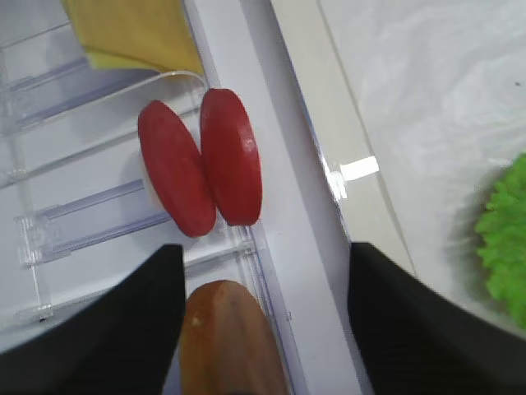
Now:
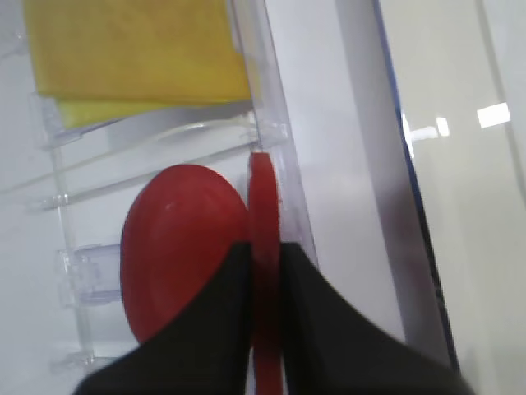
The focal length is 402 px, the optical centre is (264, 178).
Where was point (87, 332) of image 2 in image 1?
[46, 286]
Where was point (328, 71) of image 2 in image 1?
[245, 59]
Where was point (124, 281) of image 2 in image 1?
[142, 152]
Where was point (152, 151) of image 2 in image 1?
[113, 124]
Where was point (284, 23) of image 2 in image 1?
[214, 32]
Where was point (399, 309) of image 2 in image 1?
[300, 196]
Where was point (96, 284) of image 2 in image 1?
[56, 240]
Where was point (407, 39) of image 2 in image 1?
[290, 38]
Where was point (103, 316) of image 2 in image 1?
[63, 266]
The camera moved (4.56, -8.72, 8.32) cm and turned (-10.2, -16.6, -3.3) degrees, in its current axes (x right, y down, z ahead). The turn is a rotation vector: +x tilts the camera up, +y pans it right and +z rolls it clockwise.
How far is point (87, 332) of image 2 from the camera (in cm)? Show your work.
Match in image 1: (46, 286)
Lens distortion: small
With the camera's turn undone = (46, 286) rotated by (10.2, 16.6, 3.3) degrees = (180, 197)
Disparity in y = 197 - 332 = -135 px
Pixels from centre = 197 - 178 = 19 px
Depth = (focal length * move down - pixels from centre * move ahead) / disparity = (402 * (-8.72) - 19 * 8.32) / (-135) = (-3505.44 - 158.08) / (-135) = -3663.52 / (-135) = 27.1 cm
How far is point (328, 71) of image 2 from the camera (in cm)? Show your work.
Match in image 1: (245, 59)
Lens distortion: small
With the camera's turn undone = (245, 59) rotated by (10.2, 16.6, 3.3) degrees = (377, -28)
Disparity in y = -28 - 71 = -99 px
Pixels from centre = -28 - 178 = -206 px
Depth = (focal length * move down - pixels from centre * move ahead) / disparity = (402 * (-8.72) - (-206) * 8.32) / (-99) = (-3505.44 - (-1713.92)) / (-99) = -1791.52 / (-99) = 18.1 cm
